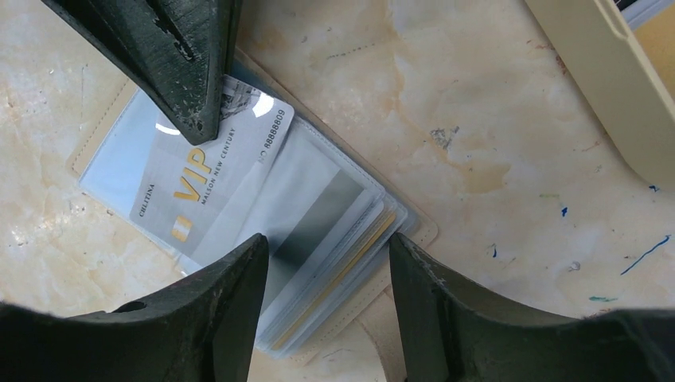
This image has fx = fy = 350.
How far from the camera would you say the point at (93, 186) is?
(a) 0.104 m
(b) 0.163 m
b
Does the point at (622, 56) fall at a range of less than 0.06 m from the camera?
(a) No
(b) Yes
a
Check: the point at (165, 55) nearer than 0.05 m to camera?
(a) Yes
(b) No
b
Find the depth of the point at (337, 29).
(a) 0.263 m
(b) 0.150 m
b
